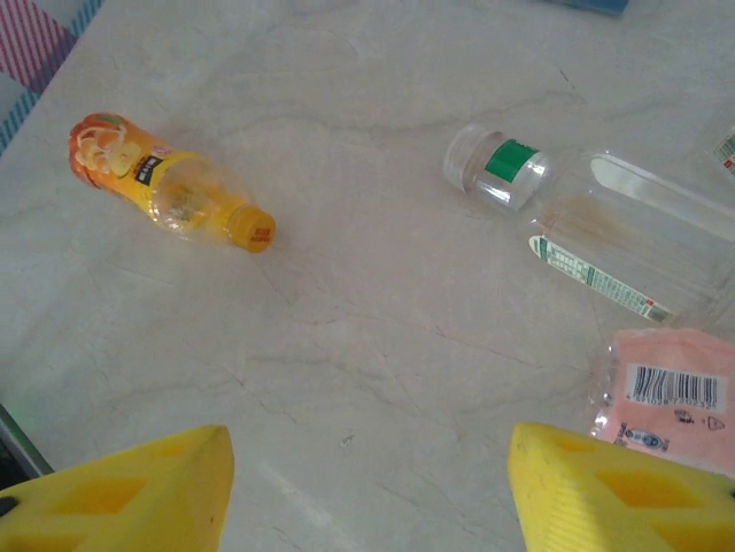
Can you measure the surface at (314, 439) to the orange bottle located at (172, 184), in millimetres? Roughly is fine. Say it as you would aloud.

Two hundred four millimetres.

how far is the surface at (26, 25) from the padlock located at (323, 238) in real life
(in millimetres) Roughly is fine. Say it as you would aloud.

Not found.

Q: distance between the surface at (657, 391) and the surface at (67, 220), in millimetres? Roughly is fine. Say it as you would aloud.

Four hundred ninety-one millimetres.

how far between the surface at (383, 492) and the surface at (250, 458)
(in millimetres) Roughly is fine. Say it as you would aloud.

Ninety-five millimetres.

